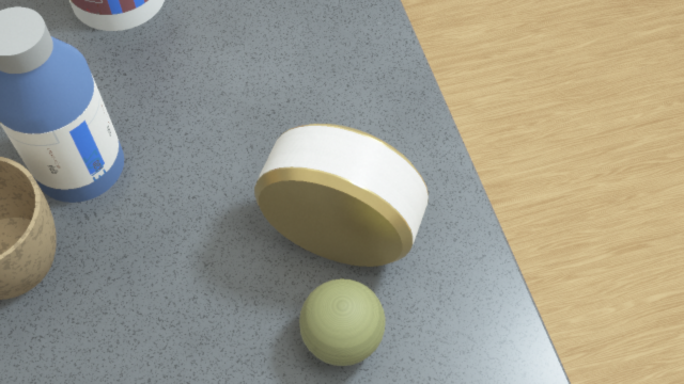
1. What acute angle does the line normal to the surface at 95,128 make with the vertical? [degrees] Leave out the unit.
90
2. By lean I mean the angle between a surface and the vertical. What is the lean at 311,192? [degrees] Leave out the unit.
0
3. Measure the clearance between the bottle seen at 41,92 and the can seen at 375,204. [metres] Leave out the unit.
0.092
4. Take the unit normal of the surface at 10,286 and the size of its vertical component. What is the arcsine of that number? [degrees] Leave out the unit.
9
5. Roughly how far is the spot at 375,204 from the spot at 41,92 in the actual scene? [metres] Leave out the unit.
0.169
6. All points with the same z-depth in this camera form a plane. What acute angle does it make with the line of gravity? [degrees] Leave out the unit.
59
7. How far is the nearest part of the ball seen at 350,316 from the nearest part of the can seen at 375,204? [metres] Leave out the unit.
0.017
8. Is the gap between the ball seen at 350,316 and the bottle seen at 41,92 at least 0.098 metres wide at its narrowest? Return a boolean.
true
